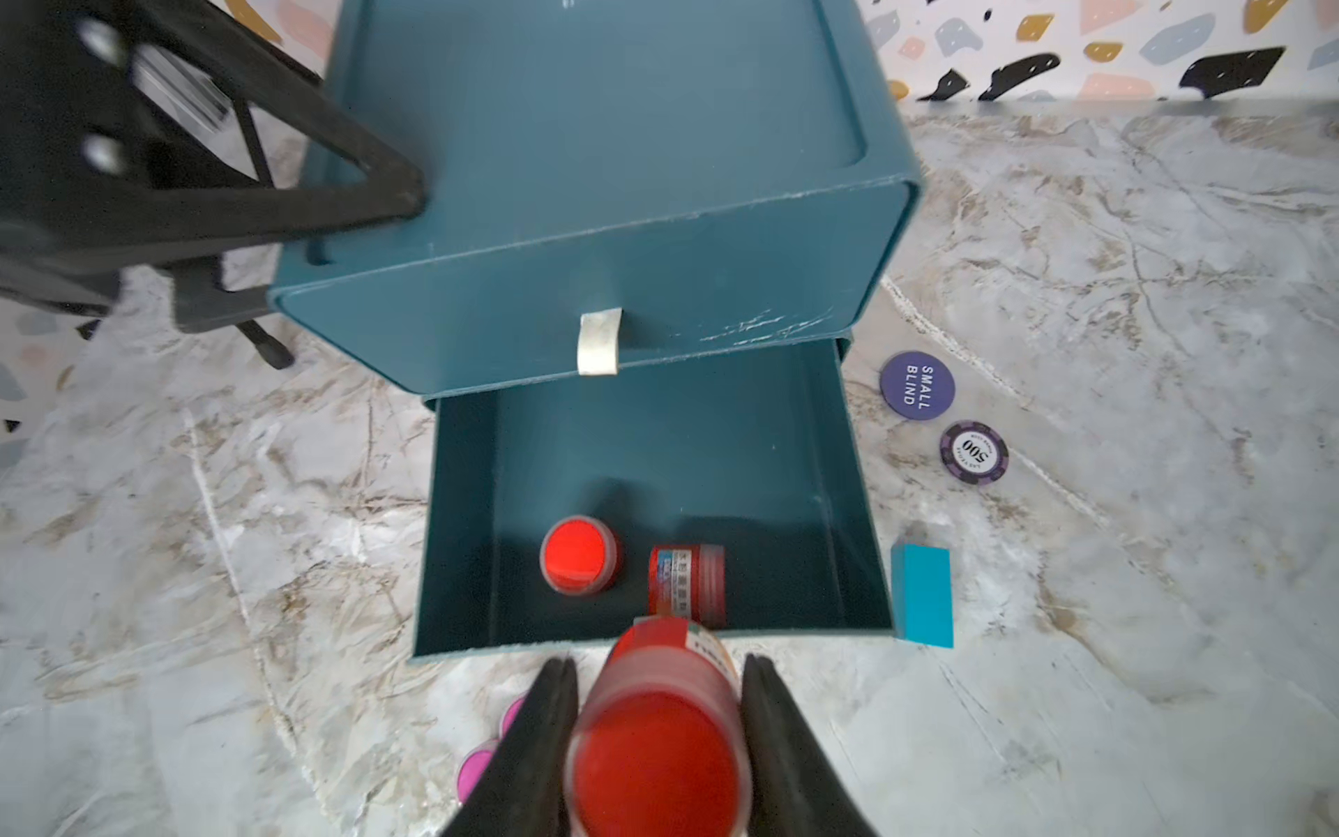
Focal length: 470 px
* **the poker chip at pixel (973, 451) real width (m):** 0.042
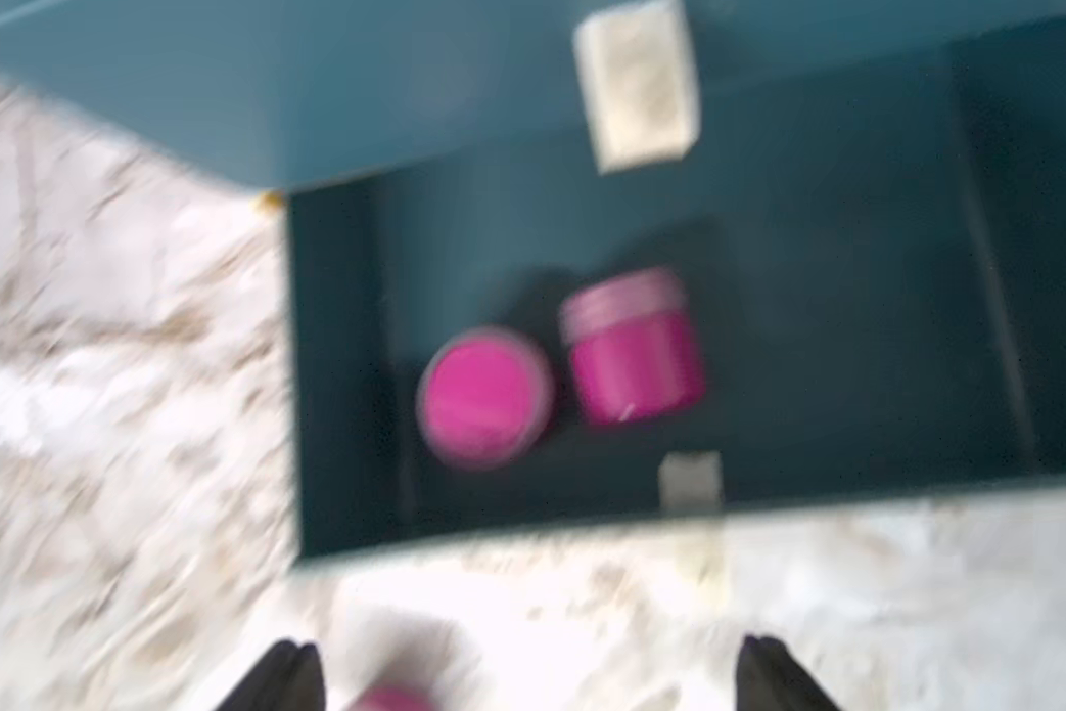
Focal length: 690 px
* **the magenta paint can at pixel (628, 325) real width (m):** 0.034
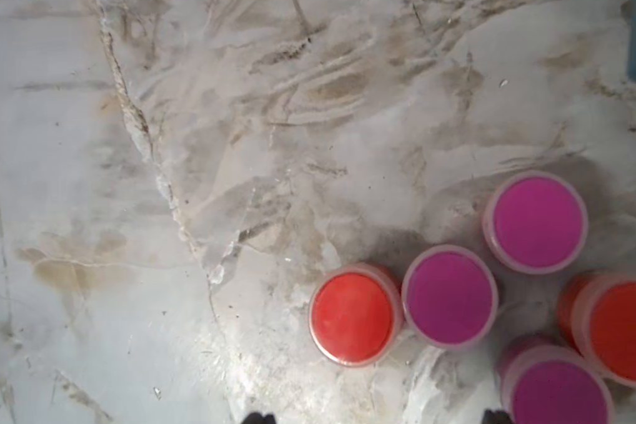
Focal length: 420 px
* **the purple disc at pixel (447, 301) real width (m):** 0.030
